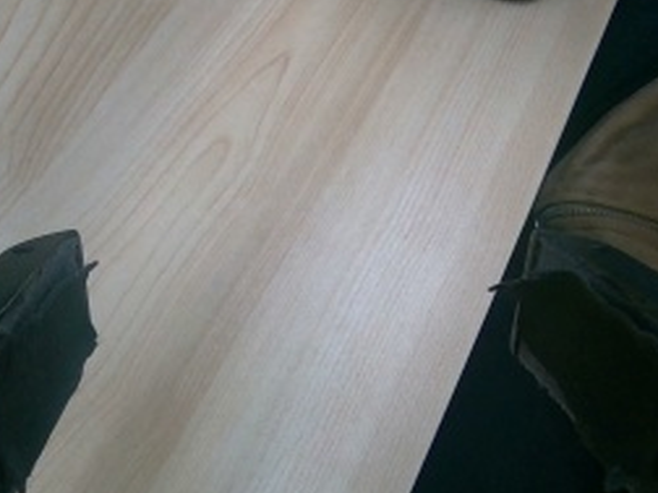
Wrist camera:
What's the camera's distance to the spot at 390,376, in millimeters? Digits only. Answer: 220
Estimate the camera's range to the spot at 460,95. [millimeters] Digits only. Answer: 268
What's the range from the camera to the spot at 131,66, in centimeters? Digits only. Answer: 22
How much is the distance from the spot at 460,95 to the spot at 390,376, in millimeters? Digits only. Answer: 133
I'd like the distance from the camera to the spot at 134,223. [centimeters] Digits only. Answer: 20
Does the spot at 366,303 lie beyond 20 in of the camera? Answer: Nope
